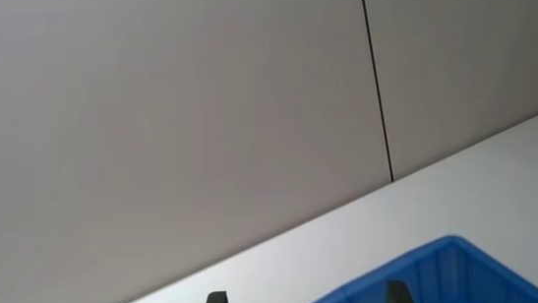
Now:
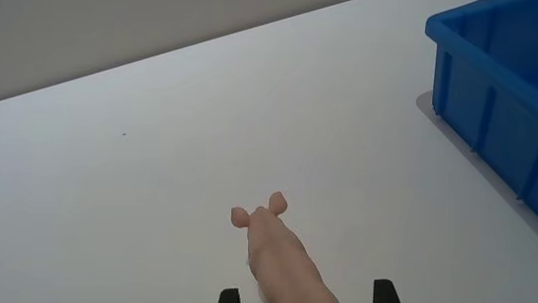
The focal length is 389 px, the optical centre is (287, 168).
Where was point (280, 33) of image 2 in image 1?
[207, 291]
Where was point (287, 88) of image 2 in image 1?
out of view
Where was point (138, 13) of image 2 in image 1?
[84, 292]
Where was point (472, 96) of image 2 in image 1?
out of view
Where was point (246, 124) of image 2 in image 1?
out of view
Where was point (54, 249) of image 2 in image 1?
out of view
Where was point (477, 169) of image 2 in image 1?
out of view
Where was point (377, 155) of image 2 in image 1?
out of view
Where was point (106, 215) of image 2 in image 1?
out of view
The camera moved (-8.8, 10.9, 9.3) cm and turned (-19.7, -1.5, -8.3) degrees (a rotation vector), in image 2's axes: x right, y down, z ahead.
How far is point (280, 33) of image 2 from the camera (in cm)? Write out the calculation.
Match in image 1: (207, 291)
Lens distortion: small
Corrected for the turn = (207, 291) rotated by (19.7, 1.5, 8.3) degrees = (214, 142)
Parallax in y = 142 - 33 = 109 px
Pixels from centre = 142 - 168 = -26 px
Depth = (focal length × move down - pixels from centre × move ahead) / parallax = (389 × 10.9 - (-26) × 9.3) / 109 = (4240.1 - (-241.8)) / 109 = 4481.9 / 109 = 41.1 cm
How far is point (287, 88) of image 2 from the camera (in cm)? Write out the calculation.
Match in image 1: out of view, so can't triangulate
Depth ≈ 33.7 cm
